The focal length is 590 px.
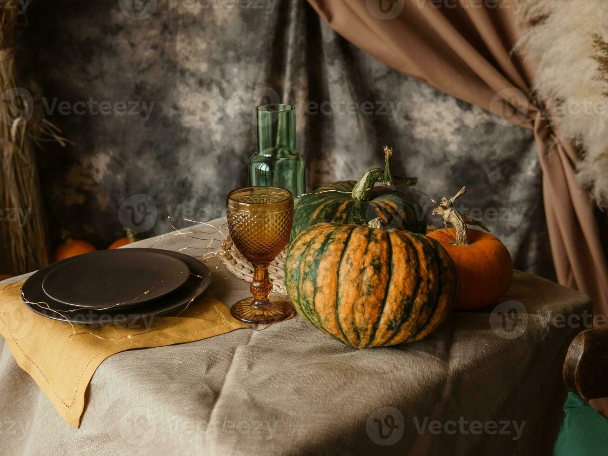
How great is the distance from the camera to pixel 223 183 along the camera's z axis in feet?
7.47

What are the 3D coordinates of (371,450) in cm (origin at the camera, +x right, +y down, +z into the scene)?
(9, 28, 75)

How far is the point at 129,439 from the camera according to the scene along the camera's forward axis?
0.80m

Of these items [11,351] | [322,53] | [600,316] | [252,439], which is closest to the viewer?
[252,439]

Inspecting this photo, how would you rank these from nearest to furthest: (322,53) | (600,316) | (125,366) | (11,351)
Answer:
(125,366), (11,351), (600,316), (322,53)

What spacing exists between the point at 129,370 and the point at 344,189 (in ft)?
1.83

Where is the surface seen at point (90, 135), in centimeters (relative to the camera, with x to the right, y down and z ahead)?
(-86, -37, 236)

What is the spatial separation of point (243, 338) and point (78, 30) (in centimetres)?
175

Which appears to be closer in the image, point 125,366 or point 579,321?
point 125,366

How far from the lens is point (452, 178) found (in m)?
1.91

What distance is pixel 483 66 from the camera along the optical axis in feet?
5.42

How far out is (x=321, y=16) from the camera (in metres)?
1.86

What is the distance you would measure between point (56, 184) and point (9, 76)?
21.2 inches

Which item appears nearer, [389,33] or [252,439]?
[252,439]

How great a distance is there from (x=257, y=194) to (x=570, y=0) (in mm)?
1011

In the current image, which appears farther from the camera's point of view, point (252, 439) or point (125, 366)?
point (125, 366)

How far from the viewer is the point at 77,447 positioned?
0.86 metres

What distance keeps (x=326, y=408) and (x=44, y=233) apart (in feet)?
6.26

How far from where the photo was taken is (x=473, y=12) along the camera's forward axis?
1.63 m

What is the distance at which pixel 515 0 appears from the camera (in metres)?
1.59

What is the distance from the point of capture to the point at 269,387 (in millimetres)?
789

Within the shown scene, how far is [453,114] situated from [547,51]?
0.36m

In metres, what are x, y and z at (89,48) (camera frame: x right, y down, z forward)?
(-0.82, -0.69, 2.24)
